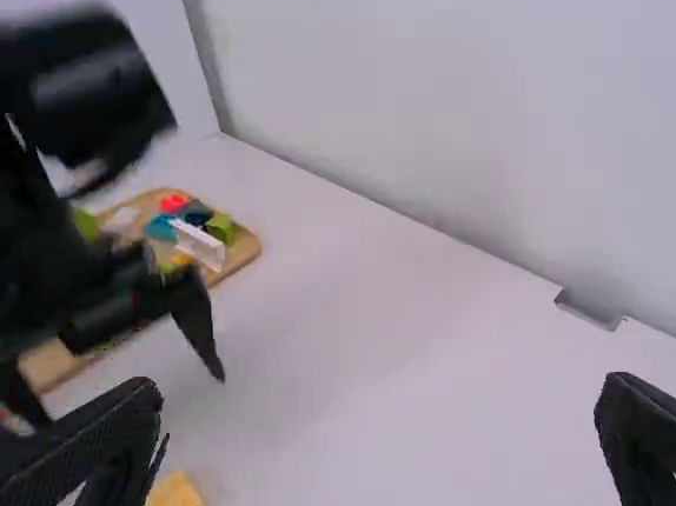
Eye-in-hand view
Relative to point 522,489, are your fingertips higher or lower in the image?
higher
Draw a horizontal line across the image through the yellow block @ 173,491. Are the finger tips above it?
yes
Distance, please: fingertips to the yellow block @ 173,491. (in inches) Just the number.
13.2
